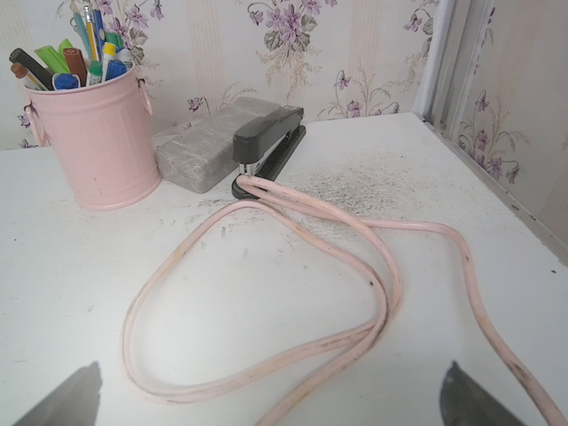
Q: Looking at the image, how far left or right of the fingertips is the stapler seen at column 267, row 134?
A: 2 mm to the right
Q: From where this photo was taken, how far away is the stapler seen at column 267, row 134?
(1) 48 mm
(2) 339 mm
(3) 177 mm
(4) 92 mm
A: 2
